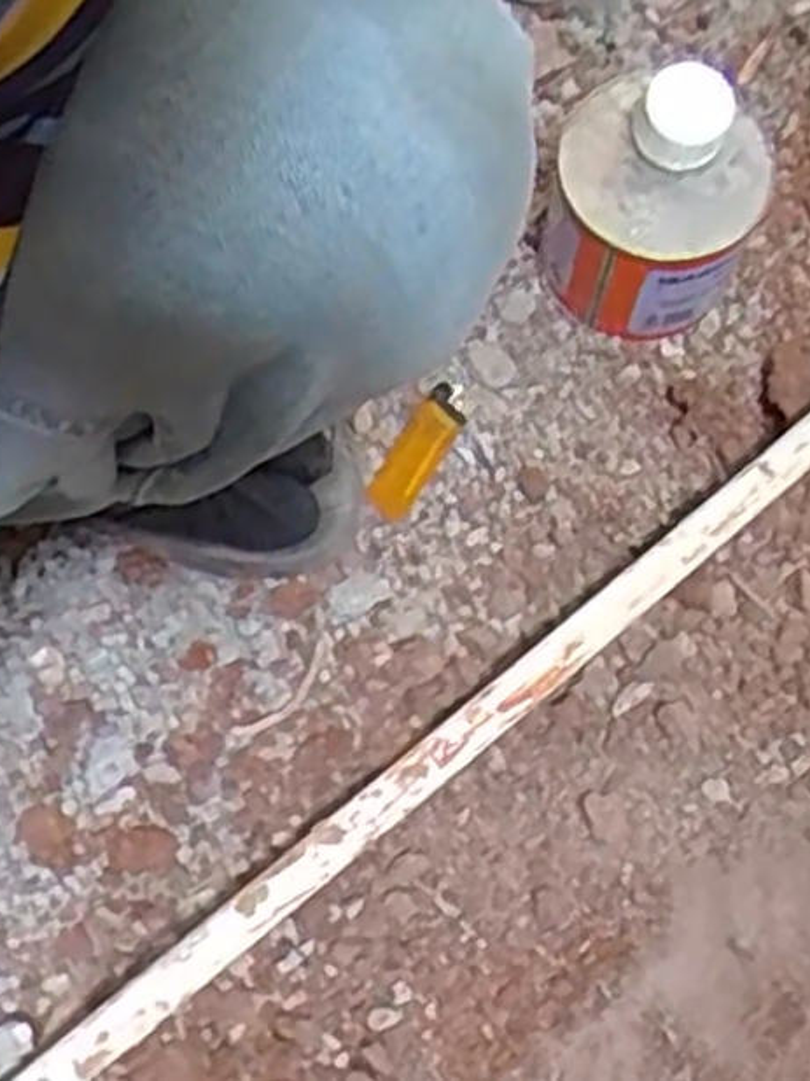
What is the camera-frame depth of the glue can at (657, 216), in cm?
61.9
